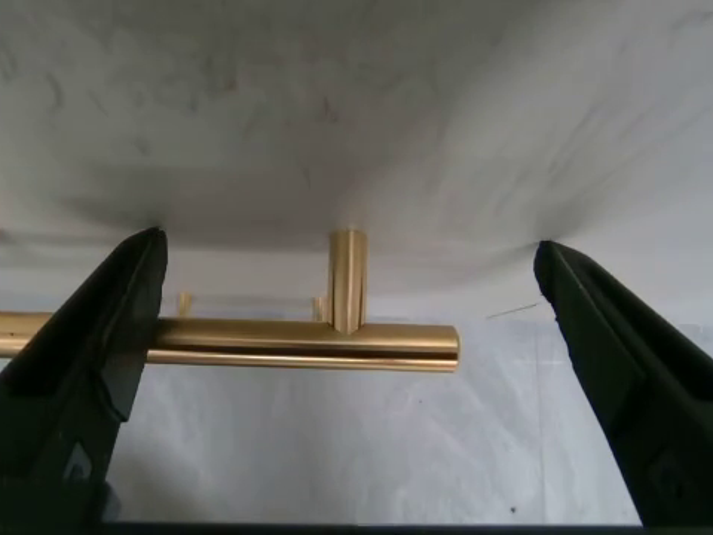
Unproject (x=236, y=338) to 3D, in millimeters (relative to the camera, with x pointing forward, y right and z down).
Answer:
(126, -32, 19)

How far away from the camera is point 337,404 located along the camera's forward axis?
51.4 cm

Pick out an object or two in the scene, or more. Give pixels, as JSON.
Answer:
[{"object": "handle bar", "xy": [291, 345]}]

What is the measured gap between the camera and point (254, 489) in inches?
19.56

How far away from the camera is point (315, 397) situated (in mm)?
513

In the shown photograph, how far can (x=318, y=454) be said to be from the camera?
1.660 feet

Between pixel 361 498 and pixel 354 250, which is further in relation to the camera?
pixel 361 498

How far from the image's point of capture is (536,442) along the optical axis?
0.519 metres

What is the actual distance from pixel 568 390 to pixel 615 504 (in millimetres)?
119

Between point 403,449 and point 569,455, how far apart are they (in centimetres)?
17.3

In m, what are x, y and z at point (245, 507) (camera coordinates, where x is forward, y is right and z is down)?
(0.494, -0.116, 0.250)

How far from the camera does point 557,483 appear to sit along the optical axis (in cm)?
51.0

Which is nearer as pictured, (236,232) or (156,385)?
(236,232)

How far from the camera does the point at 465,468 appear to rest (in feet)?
1.667

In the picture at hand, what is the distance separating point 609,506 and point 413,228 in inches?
20.30

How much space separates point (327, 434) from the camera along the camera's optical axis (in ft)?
1.670

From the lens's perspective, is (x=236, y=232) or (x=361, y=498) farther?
(x=361, y=498)

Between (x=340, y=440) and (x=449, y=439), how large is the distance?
0.373ft
